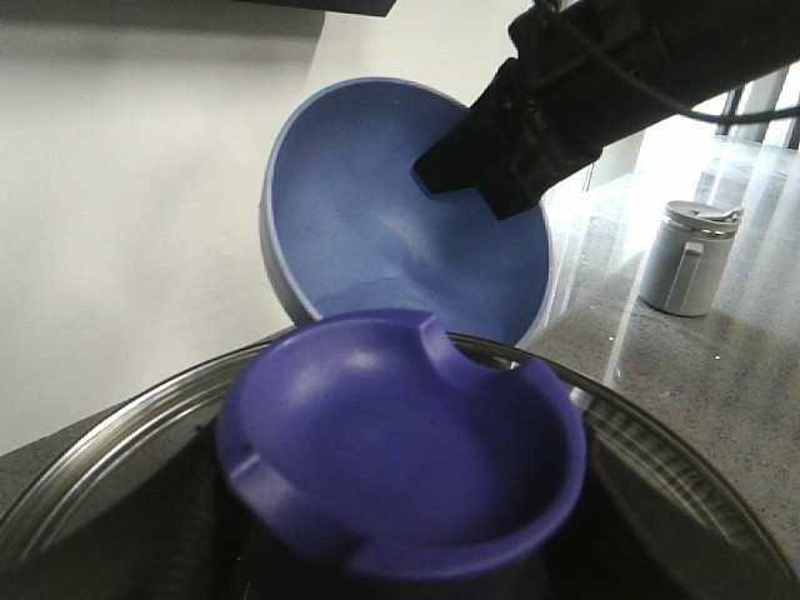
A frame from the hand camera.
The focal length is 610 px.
Give me a length estimate for the grey lidded jug seen at [680, 256]. In centimeters, please. Answer: 14.3 cm
distance the light blue bowl seen at [376, 214] and the speckled stone counter seen at [699, 374]
In centimeters, please. Answer: 45.5 cm
Distance of the speckled stone counter seen at [699, 374] from the lens, in centimeters? Answer: 63.6 cm
Which one's nearer, the light blue bowl seen at [376, 214] or the grey lidded jug seen at [680, 256]? Answer: the light blue bowl
